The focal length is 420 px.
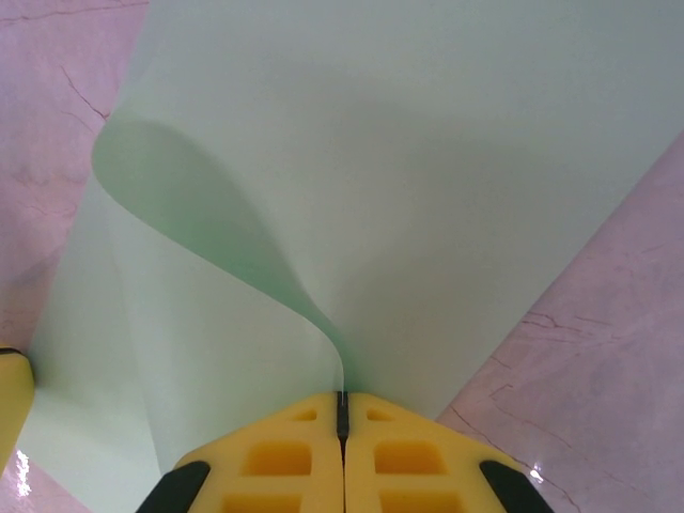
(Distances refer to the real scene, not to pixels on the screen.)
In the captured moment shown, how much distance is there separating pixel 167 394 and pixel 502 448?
82 millimetres

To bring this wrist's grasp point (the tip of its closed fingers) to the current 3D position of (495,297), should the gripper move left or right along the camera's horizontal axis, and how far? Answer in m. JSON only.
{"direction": "right", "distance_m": 0.029}

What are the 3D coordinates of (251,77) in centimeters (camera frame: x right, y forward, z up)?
(-1.7, 8.5, 3.7)

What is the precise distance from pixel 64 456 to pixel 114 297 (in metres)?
0.059

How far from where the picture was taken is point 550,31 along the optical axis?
6.9 cm

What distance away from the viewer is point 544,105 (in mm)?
71

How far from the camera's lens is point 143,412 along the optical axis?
0.113 m

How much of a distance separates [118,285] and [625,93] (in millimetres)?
115

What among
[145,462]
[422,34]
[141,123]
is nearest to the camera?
[422,34]

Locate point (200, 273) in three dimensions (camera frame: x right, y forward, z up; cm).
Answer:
(-3.2, 9.8, -0.4)

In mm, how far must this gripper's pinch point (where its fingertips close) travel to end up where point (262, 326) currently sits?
27

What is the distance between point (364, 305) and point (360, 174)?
1.05 inches

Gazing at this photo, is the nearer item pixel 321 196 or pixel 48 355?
pixel 321 196

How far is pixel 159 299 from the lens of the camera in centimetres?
10.4

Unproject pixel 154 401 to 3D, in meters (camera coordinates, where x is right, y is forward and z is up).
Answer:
(-0.049, 0.111, -0.038)

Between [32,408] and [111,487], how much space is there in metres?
0.034

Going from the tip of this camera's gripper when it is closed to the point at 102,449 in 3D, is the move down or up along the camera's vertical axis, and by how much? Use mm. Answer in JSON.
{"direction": "down", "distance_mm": 20}

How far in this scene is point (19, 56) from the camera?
10.1 cm

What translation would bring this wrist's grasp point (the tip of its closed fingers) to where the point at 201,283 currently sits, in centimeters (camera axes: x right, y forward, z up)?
(-3.3, 0.6, 2.9)

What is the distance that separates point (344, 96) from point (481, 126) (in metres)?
0.026

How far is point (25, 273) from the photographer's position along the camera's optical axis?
11.5 centimetres

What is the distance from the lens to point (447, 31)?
0.073 metres

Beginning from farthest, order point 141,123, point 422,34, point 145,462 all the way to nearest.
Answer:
point 145,462, point 141,123, point 422,34

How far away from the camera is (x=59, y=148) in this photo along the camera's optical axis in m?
0.103

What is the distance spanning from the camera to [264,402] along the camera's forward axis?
101 millimetres

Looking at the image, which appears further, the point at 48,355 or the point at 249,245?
the point at 48,355

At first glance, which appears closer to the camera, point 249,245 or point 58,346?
point 249,245
